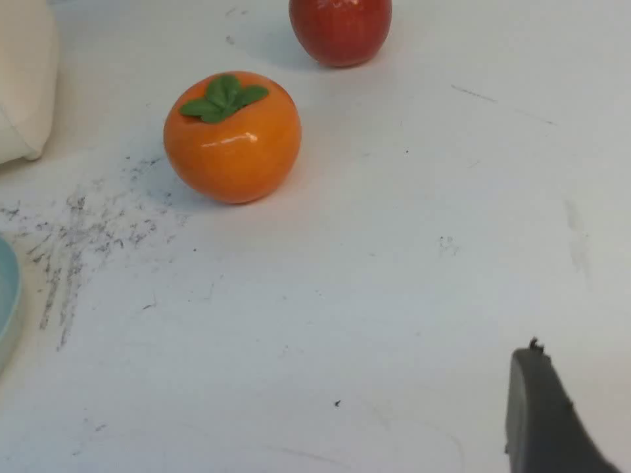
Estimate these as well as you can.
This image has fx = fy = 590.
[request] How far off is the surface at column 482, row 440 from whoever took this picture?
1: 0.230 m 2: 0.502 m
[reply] 1
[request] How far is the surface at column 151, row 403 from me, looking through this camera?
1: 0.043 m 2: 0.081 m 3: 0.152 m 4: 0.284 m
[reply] 4
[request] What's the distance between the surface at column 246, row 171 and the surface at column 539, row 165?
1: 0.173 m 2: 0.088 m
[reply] 1
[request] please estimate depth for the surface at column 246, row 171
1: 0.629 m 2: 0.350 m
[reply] 2
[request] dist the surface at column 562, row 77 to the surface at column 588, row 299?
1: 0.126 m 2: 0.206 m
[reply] 2
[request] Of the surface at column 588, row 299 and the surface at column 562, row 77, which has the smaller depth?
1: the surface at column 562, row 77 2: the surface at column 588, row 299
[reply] 2
